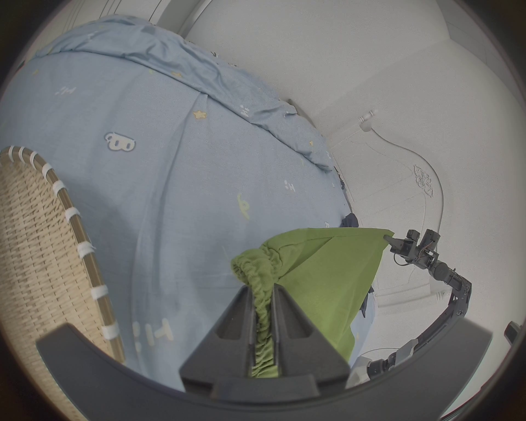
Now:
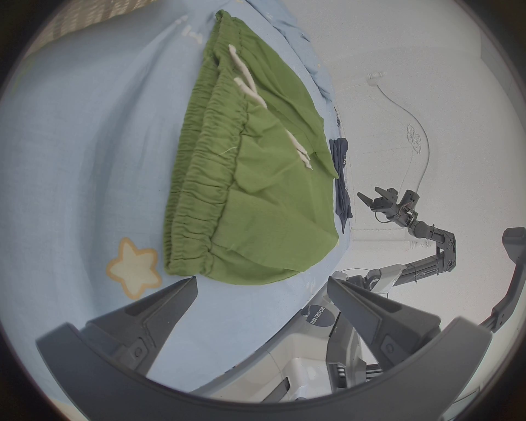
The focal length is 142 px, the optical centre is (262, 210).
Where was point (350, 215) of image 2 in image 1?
[372, 291]
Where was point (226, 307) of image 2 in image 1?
out of view
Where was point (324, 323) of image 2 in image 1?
out of view
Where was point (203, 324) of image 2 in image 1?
out of view
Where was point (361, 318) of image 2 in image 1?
on the gripper
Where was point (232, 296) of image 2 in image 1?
out of view
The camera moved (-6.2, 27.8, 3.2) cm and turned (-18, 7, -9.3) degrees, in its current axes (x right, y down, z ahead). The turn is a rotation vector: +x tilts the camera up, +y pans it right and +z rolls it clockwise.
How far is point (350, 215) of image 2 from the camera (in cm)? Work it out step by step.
Same point in image 1: (372, 291)
Lens distortion: too large to triangulate
Estimated depth ≈ 73.9 cm
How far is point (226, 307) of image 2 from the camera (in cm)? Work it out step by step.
Same point in image 1: out of view, so can't triangulate
Estimated depth ≈ 11.7 cm
